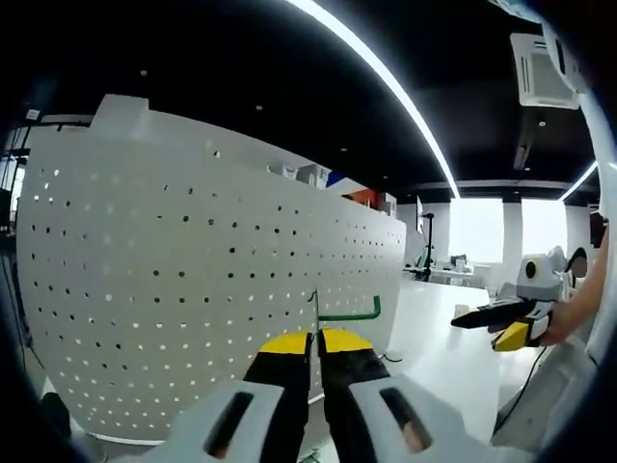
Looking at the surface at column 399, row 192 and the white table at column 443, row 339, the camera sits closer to the white table at column 443, row 339.
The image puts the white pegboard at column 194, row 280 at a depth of 168 mm.
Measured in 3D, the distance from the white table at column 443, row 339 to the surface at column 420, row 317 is 244 mm.
